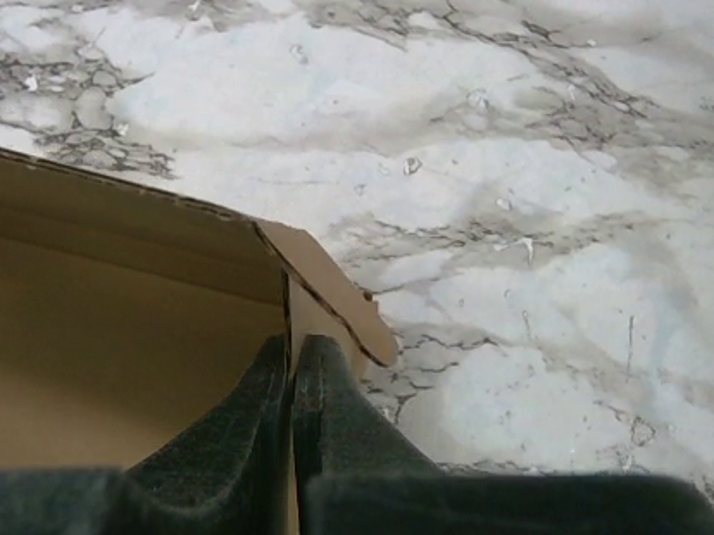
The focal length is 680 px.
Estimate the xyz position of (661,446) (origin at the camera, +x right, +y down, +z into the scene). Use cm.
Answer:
(10.8, 6.3, 24.4)

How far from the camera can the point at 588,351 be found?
0.258 metres

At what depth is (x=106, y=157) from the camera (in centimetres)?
29.8

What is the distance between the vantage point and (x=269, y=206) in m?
0.285

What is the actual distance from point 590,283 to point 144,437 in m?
0.181

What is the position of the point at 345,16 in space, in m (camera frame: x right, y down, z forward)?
(-0.006, -0.120, 0.323)

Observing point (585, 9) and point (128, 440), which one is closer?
point (128, 440)

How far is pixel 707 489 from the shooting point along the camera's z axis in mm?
239

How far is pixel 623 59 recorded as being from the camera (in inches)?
12.13

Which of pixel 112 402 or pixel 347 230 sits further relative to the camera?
pixel 347 230

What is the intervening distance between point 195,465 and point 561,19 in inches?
11.76

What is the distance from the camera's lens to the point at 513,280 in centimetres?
27.0

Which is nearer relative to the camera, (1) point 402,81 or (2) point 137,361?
(2) point 137,361

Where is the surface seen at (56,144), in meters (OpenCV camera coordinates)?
(-0.136, -0.056, 0.301)

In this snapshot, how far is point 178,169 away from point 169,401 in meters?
0.101

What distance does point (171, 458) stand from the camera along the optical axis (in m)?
0.081

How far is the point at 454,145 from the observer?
29.4 centimetres

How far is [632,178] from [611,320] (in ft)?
0.208

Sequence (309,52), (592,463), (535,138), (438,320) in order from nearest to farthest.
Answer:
1. (592,463)
2. (438,320)
3. (535,138)
4. (309,52)

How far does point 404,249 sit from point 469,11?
0.127m

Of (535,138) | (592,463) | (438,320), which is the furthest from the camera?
(535,138)

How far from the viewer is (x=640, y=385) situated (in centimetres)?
25.3

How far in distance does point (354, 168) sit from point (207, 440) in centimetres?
21.5
